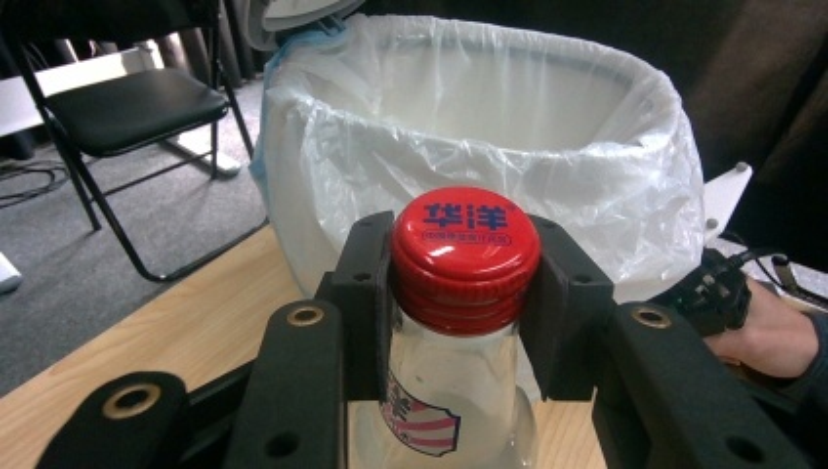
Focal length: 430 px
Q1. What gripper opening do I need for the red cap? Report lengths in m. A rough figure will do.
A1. 0.03

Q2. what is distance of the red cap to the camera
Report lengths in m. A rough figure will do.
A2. 0.09

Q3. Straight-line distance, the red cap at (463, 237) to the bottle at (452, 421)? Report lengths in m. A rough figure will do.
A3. 0.04

